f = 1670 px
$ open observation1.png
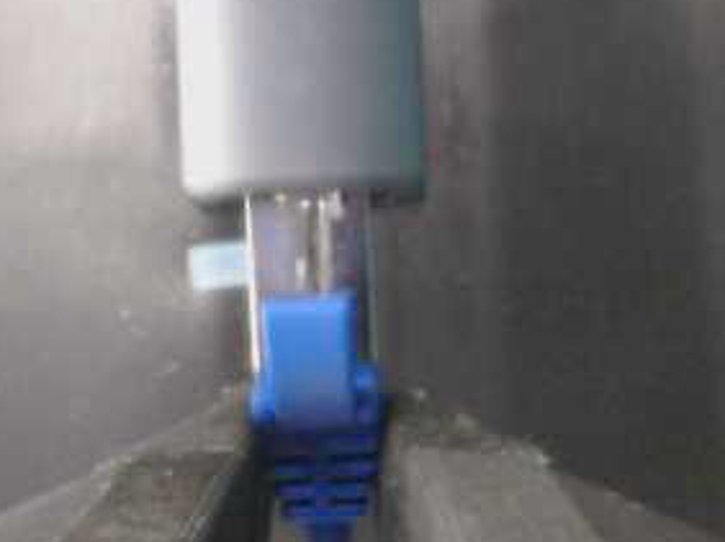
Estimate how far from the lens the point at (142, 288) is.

Roughly 22.5 centimetres

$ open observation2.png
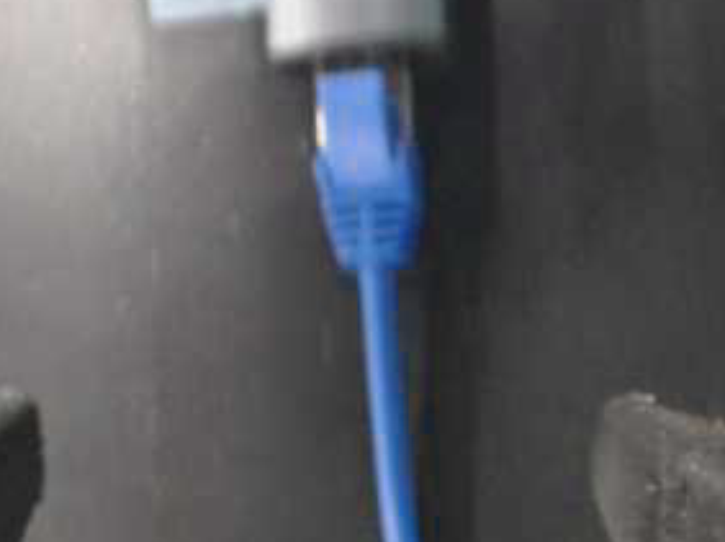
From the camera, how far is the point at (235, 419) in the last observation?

Roughly 22.2 centimetres

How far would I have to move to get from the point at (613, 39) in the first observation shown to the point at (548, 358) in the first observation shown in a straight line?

Roughly 4.4 centimetres

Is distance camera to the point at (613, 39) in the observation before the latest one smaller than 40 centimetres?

Yes

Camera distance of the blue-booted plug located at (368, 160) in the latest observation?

Roughly 21.6 centimetres

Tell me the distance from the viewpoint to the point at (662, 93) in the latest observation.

Roughly 22.5 centimetres

